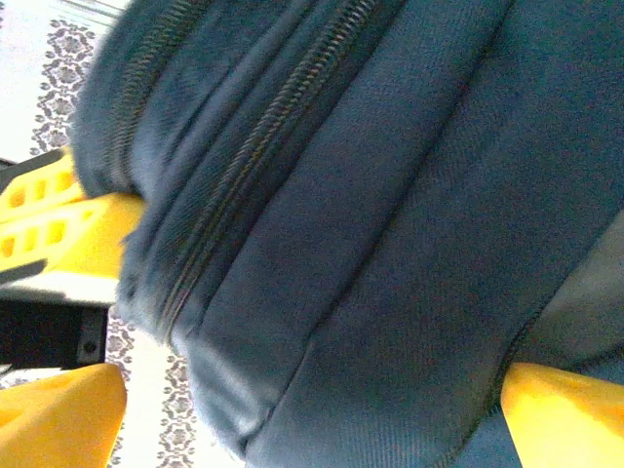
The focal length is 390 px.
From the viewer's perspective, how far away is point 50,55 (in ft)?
2.229

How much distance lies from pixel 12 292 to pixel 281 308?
111 mm

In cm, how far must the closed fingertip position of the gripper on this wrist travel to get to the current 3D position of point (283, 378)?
0.8

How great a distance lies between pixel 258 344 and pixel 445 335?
0.046 meters

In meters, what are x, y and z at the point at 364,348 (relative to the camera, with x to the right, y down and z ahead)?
(0.012, 0.026, 0.092)

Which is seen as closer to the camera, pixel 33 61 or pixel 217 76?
pixel 217 76

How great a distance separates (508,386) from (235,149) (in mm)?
87

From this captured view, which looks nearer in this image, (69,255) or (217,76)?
(217,76)

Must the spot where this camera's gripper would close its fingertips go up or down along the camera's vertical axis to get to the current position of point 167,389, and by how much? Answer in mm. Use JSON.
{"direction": "down", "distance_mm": 255}

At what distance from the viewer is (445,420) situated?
0.090 meters

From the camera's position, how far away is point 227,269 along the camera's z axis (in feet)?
0.325

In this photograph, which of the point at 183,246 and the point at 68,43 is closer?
the point at 183,246

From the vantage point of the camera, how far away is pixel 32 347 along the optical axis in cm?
16.3

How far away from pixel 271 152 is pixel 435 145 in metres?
0.038

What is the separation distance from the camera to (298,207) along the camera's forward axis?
93 millimetres

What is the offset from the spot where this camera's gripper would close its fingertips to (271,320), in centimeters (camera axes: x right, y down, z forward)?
(-1.1, -1.5, 0.3)

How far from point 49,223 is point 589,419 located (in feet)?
0.538

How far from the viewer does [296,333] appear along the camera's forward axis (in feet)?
0.311

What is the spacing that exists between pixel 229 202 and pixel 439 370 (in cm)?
6.5

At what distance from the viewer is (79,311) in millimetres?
184

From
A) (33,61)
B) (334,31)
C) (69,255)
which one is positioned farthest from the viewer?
(33,61)

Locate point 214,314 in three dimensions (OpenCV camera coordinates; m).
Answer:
(-0.025, 0.020, 0.099)

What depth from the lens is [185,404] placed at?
743 mm

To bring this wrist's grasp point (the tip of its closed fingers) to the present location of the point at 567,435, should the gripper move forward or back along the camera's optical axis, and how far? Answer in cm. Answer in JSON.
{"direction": "back", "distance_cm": 2.1}

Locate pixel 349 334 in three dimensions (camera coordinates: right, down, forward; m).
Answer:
(0.009, 0.023, 0.092)

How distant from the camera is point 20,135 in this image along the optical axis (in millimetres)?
653

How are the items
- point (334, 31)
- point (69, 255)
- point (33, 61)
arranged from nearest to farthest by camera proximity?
point (334, 31) → point (69, 255) → point (33, 61)
